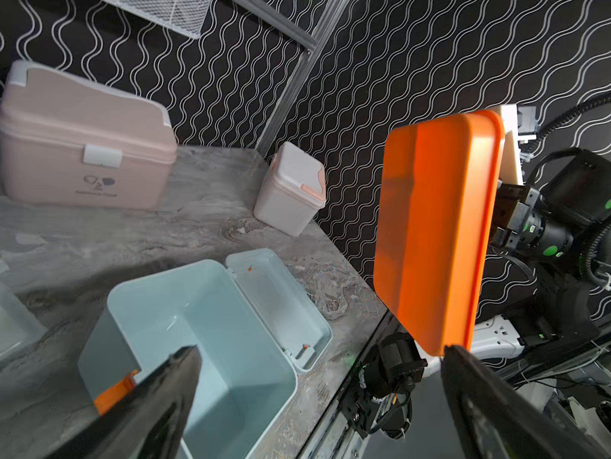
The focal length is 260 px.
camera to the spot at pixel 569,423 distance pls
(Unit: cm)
About 40.1 cm
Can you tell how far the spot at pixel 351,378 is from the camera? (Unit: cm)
About 55.9 cm
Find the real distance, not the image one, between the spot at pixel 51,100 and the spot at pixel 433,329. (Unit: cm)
About 56.6 cm
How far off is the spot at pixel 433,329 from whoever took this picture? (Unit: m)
About 0.219 m
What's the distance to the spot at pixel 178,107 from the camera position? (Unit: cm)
About 68.9 cm
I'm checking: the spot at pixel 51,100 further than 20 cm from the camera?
Yep
